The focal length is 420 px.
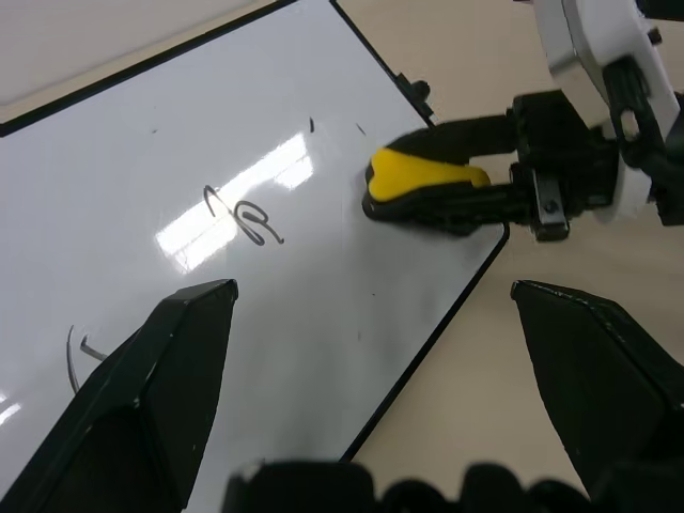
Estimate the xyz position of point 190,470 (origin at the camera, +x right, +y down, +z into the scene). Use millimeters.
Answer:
(-26, 37, 73)

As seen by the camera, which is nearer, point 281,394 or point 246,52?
point 281,394

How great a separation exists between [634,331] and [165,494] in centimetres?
8.2

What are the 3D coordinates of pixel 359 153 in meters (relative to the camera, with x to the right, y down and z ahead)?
(0.009, -0.056, 0.225)

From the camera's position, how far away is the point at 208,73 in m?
0.20

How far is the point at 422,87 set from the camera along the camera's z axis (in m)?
0.27

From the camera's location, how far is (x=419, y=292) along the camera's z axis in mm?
221

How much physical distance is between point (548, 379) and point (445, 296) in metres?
0.14

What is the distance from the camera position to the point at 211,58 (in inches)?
8.06

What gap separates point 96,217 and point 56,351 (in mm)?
51

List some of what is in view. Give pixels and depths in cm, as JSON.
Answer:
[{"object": "eraser", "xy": [422, 176], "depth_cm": 21.9}]

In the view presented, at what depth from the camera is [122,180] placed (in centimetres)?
16.9

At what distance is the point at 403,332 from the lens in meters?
0.21

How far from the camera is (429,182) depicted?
0.22 meters

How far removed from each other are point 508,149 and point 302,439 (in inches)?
6.64

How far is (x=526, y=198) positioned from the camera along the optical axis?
7.42 inches

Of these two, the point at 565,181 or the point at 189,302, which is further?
the point at 565,181

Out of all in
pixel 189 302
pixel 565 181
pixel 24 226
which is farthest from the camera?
pixel 565 181
